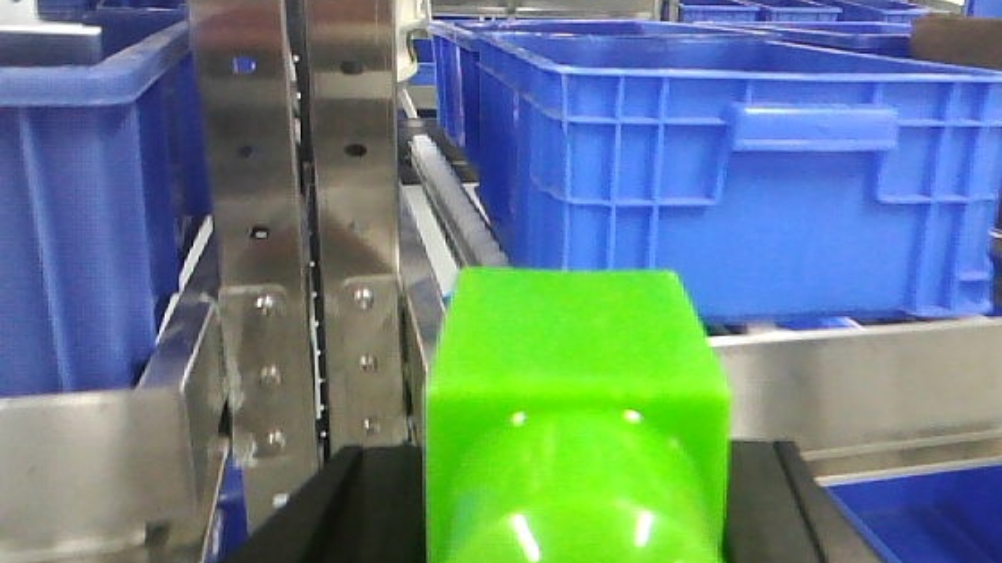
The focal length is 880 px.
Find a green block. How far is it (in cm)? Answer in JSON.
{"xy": [578, 395], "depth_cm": 8.6}
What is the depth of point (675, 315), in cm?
10.2
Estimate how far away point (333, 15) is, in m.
0.495
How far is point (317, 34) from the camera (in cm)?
49.5
